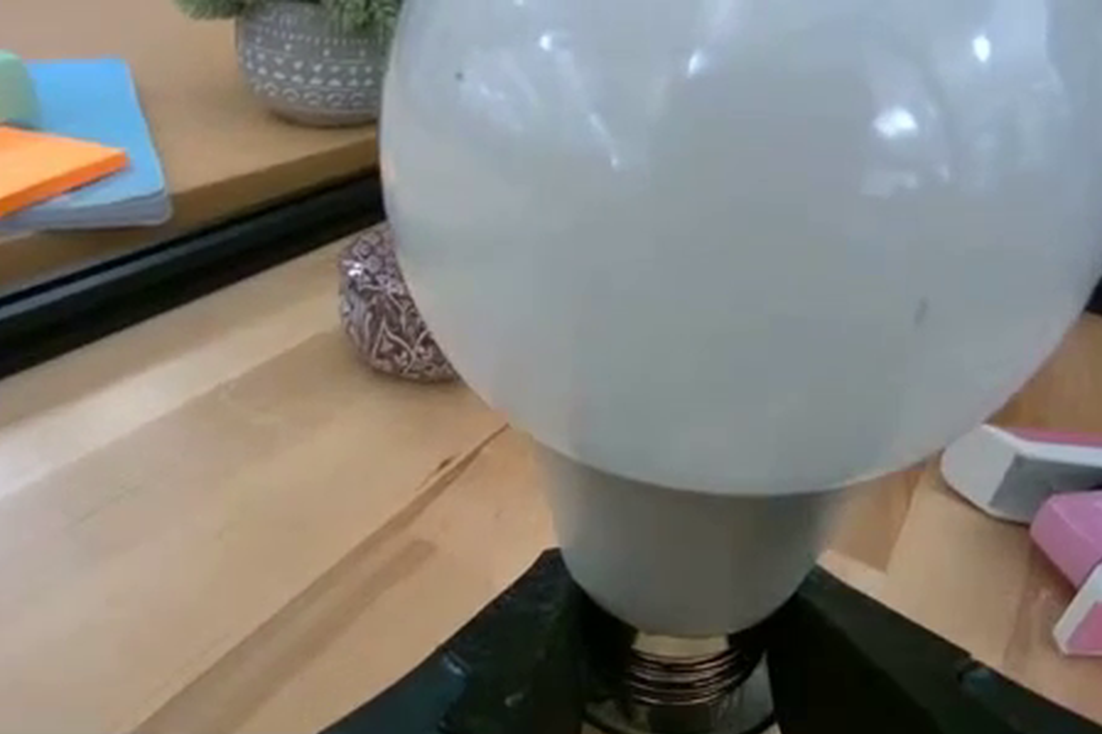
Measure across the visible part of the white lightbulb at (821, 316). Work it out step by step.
Actual size ~ 5.4 cm
Opposite edges: (425, 316), (1076, 316)
Size in pixels = 1076 - 425 = 651 px
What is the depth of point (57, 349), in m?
0.271
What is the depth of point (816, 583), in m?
0.093
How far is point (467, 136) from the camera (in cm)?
5.9
